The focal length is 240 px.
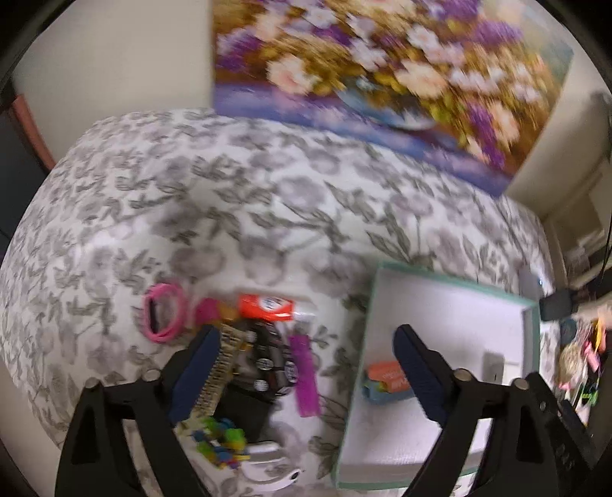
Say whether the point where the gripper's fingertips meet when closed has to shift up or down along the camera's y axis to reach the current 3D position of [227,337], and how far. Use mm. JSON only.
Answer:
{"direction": "down", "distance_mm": 27}

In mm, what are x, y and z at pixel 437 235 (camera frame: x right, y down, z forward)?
(184, -38, 287)

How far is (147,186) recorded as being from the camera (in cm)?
29.1

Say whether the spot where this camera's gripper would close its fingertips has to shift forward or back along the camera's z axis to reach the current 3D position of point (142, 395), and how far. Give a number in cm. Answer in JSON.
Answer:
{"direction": "back", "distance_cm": 7.5}

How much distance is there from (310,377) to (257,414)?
0.199 ft

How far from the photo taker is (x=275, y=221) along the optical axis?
271 mm

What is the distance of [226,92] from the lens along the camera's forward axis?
331 mm

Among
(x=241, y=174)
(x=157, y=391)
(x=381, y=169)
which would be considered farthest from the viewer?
(x=381, y=169)

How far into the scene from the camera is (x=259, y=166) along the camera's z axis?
314mm

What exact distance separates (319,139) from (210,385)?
0.37 meters

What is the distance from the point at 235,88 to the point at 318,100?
154 millimetres

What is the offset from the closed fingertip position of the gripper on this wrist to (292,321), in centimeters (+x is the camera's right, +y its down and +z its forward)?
(-1.2, 2.4, 9.9)

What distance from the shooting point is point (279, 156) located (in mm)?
325

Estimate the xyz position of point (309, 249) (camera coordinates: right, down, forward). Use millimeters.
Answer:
(5, -15, 261)

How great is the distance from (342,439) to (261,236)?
0.753 feet

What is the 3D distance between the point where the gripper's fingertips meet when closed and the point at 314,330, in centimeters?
10.2

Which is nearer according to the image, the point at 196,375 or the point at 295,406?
the point at 196,375

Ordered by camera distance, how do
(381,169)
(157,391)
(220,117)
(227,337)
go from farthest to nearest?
(220,117) → (381,169) → (227,337) → (157,391)

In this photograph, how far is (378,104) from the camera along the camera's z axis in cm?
29.8

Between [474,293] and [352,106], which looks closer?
[474,293]

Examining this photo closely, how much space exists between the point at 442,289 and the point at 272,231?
0.22 meters

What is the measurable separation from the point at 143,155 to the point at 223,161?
0.18 metres

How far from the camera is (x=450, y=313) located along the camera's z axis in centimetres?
23.9

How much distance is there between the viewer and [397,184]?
1.047 ft

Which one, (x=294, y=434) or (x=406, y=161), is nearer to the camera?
(x=294, y=434)

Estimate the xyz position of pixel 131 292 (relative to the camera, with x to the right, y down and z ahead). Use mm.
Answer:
(-208, 35, 223)

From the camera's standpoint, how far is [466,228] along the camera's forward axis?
297mm
